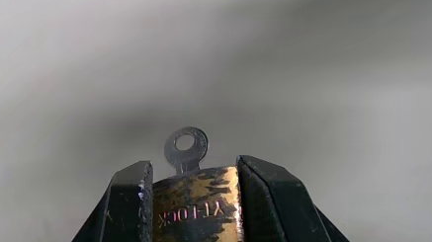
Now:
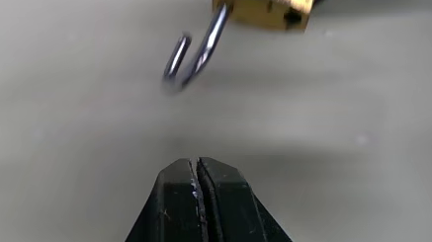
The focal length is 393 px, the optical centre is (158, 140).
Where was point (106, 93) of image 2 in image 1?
[90, 105]
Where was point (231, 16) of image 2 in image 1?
moved
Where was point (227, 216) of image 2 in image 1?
on the gripper
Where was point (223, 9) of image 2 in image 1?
moved
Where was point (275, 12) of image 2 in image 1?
moved
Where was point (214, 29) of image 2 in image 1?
moved
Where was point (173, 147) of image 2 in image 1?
hidden
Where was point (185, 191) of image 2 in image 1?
on the gripper
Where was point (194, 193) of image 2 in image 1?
on the gripper
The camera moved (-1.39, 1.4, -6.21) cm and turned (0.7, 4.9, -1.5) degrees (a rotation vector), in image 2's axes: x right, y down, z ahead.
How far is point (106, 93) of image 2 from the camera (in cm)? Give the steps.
Match in image 1: (90, 105)
Lens distortion: small
Without the rotation = (90, 105) rotated by (-0.7, -4.9, 1.5) degrees = (56, 107)
Disparity in x = 56 − 106 = -50 px
Pixels from centre = 56 − 158 = -102 px
Depth = (focal length × move right − pixels from centre × move ahead) ÷ disparity = (393 × (-1.39) − (-102) × (-6.21)) ÷ (-50) = (-546.27 − 633.42) ÷ (-50) = -1179.69 ÷ (-50) = 23.6 cm
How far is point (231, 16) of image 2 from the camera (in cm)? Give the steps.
Match in image 1: it moved, so can't triangulate
Estimated depth ≈ 10.3 cm
